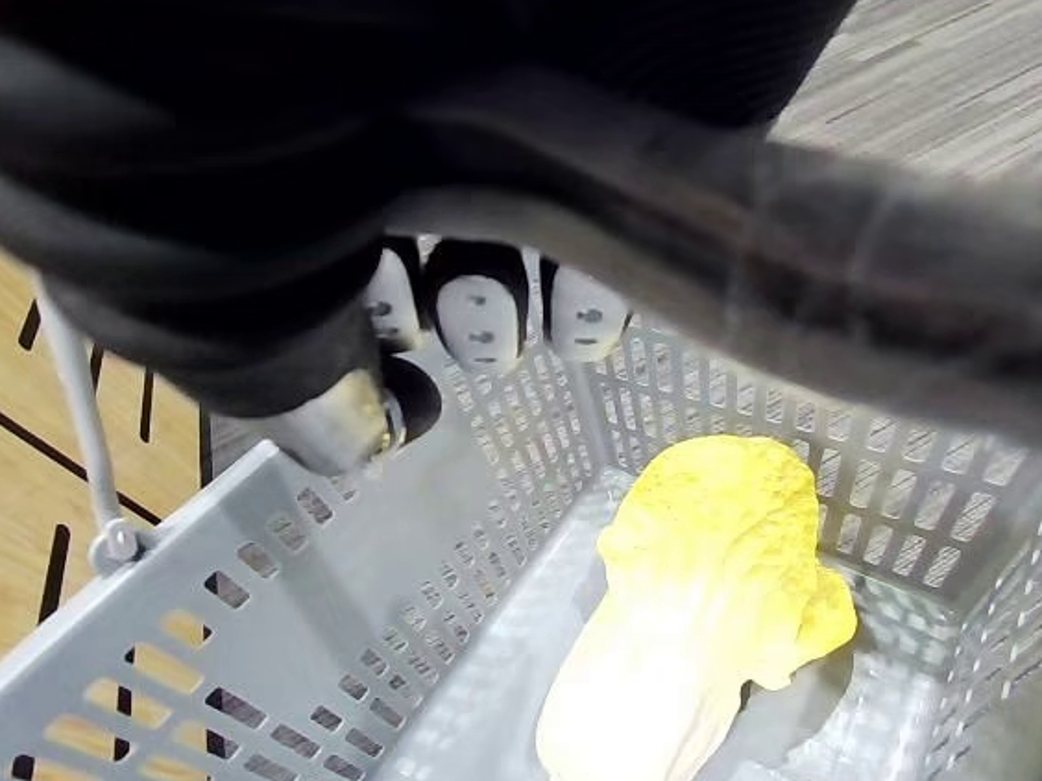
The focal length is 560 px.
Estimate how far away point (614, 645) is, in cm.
24.0
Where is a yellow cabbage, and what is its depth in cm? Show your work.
Position in the image: (702, 615)
Endpoints: (537, 745), (816, 490)
Apparent size = √((816 − 537)² + (745 − 490)²) = 378 px
Real size ≈ 16.9 cm
Distance from the camera = focal length × real size / apparent size = 560 × 16.9 / 378 = 25.0 cm
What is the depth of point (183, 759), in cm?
19.8
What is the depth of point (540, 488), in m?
0.325
